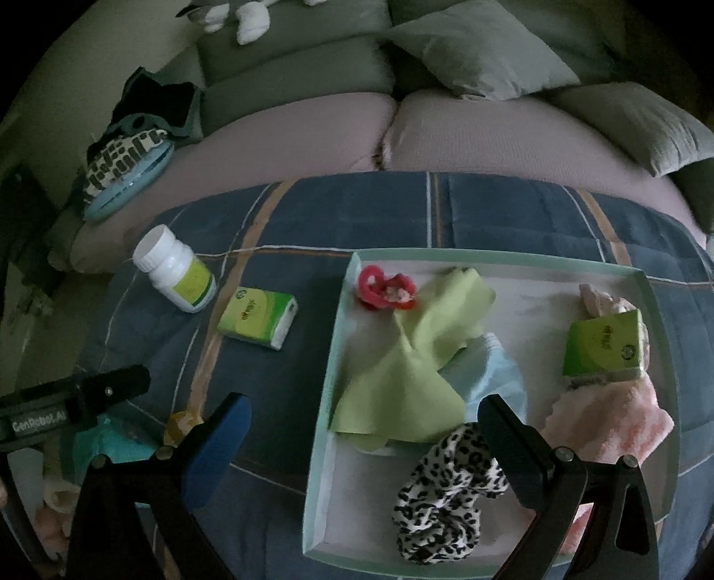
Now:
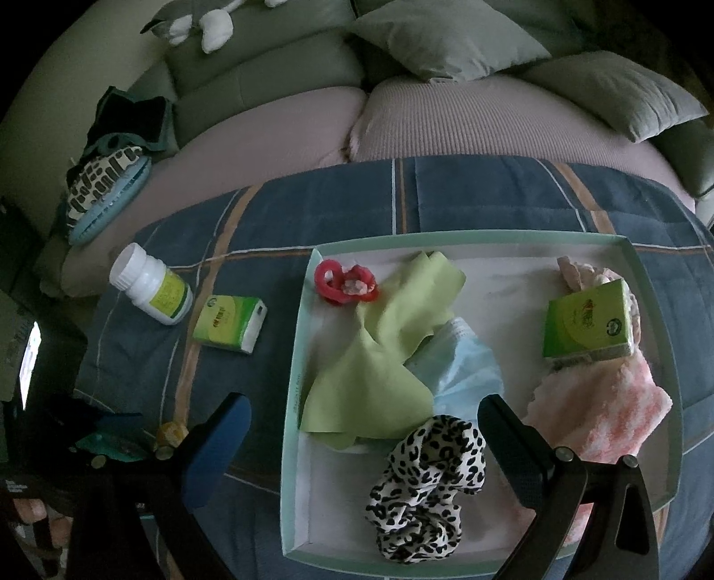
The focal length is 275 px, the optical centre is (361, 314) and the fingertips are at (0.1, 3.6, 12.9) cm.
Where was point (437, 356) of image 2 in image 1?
[470, 367]
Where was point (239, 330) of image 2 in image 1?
[270, 325]
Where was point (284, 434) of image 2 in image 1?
[316, 433]
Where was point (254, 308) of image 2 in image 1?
[287, 304]
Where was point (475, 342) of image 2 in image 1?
[503, 356]
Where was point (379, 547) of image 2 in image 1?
[399, 548]
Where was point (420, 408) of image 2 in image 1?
[453, 415]
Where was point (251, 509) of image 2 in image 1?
[267, 508]
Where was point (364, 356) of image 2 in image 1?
[403, 361]
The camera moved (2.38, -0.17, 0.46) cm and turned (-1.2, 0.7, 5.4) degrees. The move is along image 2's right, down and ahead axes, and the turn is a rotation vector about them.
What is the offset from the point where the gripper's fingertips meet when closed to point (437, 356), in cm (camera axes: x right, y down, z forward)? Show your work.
Same point in image 1: (470, 367)
Lens distortion: too large to triangulate
Depth by eye ~ 15.6 cm
Right of the camera ~ 4.5 cm
Down from the camera ~ 2.5 cm
From the fingertips = (right, down, depth) - fingertips = (4.5, 2.5, 15.6) - (0.1, 3.6, 12.9) = (4.4, -1.1, 2.7) cm
If I closed now, would that point be between the fingertips? no
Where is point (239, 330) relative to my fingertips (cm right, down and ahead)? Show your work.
Same point in image 1: (270, 325)
Lens distortion: too large to triangulate
Depth by eye ~ 20.3 cm
Right of the camera ~ -9.7 cm
Down from the camera ~ 1.3 cm
From the fingertips = (right, down, depth) - fingertips = (-9.7, 1.3, 20.3) - (0.1, 3.6, 12.9) = (-9.8, -2.3, 7.4) cm
If I closed now, would that point be between the fingertips? no
